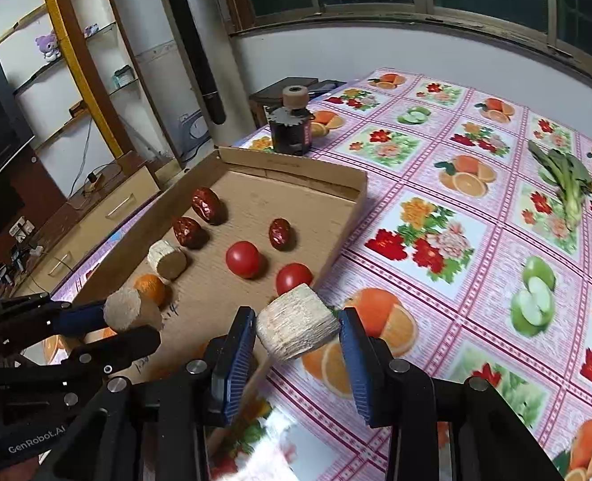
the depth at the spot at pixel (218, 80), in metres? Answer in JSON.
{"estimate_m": 1.60}

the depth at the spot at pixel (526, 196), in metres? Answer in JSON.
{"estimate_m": 0.24}

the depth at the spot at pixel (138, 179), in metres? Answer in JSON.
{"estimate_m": 1.52}

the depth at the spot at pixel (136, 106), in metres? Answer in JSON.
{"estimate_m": 1.58}

